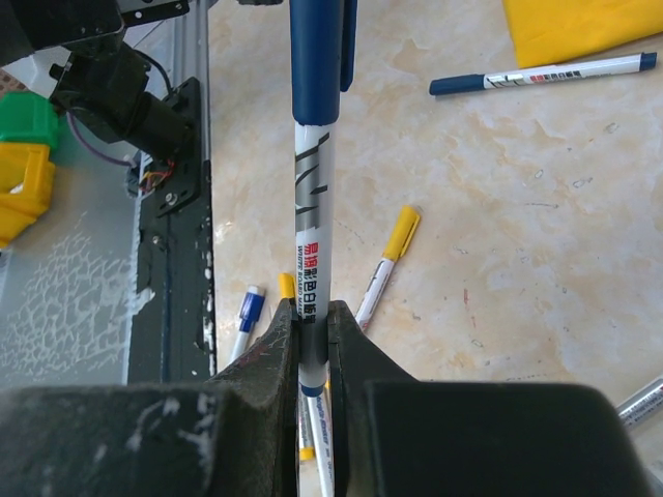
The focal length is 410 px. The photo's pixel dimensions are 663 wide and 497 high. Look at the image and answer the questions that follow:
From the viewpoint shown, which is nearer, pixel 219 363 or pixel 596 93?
pixel 596 93

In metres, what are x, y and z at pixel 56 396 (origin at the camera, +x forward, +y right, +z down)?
(0.033, -0.023, 0.012)

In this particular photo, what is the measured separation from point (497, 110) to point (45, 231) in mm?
684

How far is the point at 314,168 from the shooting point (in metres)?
0.098

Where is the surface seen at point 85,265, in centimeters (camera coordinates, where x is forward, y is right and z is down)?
(53.5, -32.7, 1.8)

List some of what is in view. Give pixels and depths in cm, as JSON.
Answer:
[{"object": "white pen", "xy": [312, 238], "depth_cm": 10.9}]

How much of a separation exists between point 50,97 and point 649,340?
509mm

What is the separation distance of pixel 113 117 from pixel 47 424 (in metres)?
0.454

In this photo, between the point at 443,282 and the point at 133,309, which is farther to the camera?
the point at 133,309

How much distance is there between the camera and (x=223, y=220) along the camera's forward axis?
0.420 m

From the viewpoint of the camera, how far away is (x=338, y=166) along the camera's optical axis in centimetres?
35.8

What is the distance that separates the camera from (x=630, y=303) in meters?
0.212

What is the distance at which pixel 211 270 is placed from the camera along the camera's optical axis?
0.404 m

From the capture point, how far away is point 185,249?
0.434 meters

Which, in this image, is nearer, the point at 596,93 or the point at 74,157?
the point at 596,93

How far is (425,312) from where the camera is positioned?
27.2 cm

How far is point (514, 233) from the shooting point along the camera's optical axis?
25.7cm

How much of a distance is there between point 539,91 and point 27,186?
0.723 meters
